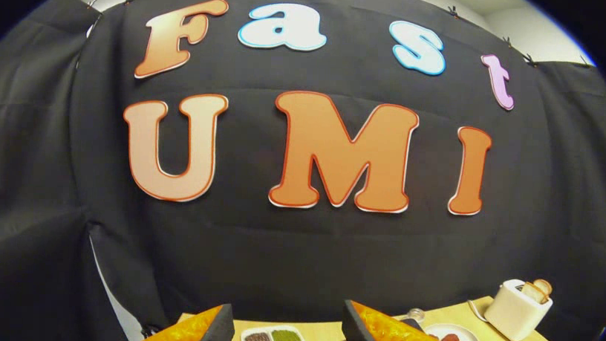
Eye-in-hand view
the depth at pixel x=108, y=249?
about 57.7 centimetres

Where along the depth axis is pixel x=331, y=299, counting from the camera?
about 59.7 centimetres

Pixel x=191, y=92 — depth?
about 53.5 centimetres

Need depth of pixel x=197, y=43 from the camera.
about 52.6 centimetres

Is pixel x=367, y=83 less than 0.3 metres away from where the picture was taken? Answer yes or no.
no

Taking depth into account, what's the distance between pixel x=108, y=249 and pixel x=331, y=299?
about 78.5 centimetres

